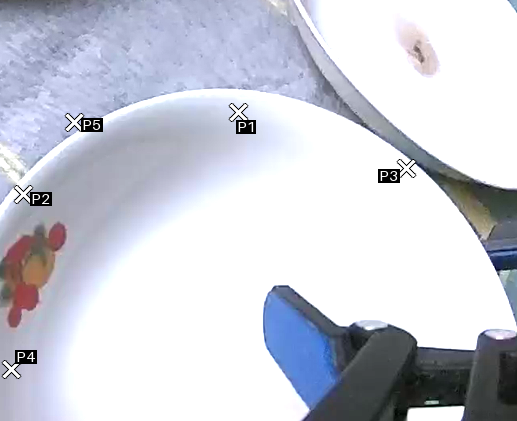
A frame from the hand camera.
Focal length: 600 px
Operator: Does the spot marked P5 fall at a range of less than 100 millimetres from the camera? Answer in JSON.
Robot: {"estimate": false}
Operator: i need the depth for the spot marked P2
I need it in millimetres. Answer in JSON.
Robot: {"estimate_mm": 133}
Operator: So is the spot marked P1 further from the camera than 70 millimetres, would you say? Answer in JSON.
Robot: {"estimate": true}
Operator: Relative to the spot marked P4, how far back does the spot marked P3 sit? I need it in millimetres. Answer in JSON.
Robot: {"estimate_mm": 68}
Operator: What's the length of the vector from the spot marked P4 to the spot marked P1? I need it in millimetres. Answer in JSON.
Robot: {"estimate_mm": 97}
